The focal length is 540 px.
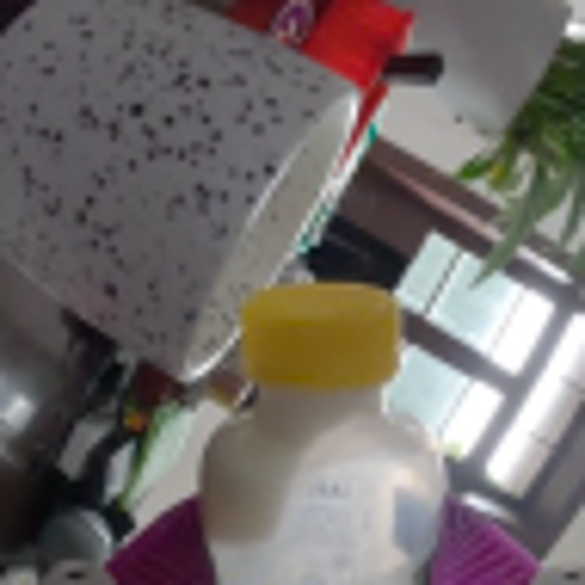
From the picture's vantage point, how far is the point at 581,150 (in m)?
0.443

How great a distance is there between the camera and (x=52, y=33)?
10.5 centimetres

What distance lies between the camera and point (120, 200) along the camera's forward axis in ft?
0.334

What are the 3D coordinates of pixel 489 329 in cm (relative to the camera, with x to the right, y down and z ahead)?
(134.7, 25.9, 352.6)

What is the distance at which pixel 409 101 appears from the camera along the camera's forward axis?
10.561 ft

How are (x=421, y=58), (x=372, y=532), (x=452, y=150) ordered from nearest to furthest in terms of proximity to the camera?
(x=372, y=532) → (x=421, y=58) → (x=452, y=150)

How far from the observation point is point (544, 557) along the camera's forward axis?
3087 mm

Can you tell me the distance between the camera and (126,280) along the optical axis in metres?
0.107

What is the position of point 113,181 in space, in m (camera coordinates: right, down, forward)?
(-0.036, -0.022, 0.101)

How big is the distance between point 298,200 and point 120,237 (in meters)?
0.089

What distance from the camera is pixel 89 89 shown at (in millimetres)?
102

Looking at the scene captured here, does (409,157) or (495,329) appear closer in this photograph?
(409,157)

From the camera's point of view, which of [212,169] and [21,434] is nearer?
[212,169]

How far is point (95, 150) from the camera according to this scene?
101mm

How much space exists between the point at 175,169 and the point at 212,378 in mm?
335

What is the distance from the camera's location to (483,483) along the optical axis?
11.556 feet

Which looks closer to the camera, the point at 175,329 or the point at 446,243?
the point at 175,329

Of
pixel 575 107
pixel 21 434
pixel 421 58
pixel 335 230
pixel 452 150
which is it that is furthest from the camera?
pixel 452 150

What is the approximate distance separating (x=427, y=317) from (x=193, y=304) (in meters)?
3.605

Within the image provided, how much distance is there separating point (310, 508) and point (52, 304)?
0.159 meters

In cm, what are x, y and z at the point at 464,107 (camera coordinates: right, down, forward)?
(15.5, -16.7, 45.0)

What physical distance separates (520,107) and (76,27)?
0.404m

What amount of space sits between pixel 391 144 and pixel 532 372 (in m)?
1.841
